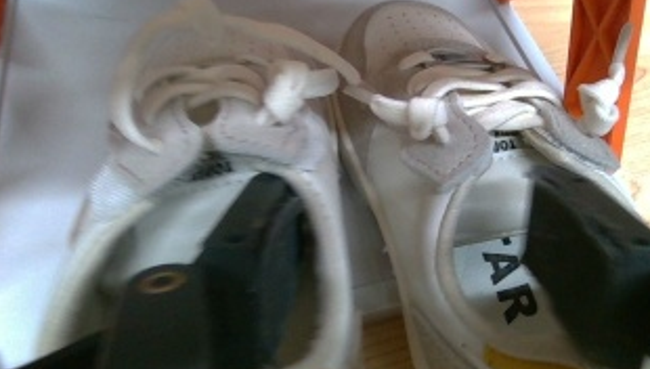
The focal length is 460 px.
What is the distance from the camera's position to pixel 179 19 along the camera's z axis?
0.118m

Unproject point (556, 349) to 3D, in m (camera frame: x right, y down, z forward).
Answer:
(0.041, 0.029, 0.078)

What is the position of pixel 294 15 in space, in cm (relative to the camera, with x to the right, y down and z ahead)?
(-1.4, -8.2, 22.1)

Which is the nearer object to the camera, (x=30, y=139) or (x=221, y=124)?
(x=221, y=124)

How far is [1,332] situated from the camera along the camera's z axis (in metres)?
0.146

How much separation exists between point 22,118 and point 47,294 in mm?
74

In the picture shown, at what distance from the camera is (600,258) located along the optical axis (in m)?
0.068

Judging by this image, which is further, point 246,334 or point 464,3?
point 464,3

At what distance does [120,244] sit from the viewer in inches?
3.72

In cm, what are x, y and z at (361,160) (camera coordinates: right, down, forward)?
(1.1, -0.7, 13.1)

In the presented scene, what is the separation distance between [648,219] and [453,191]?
13.6 centimetres

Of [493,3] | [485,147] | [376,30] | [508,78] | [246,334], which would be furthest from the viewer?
[493,3]

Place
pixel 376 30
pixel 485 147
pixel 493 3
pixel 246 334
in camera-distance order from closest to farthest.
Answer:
pixel 246 334, pixel 485 147, pixel 376 30, pixel 493 3

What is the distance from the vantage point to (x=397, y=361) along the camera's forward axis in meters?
0.151

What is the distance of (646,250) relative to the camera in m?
0.065

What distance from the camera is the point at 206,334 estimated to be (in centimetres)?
5.7

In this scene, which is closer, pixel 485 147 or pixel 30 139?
pixel 485 147

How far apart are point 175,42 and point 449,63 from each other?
70 millimetres

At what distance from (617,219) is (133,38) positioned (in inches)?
8.04

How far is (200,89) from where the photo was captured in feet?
0.347

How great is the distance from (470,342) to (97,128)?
0.162 meters

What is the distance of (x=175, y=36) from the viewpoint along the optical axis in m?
0.115

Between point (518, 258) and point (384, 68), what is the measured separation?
0.232ft
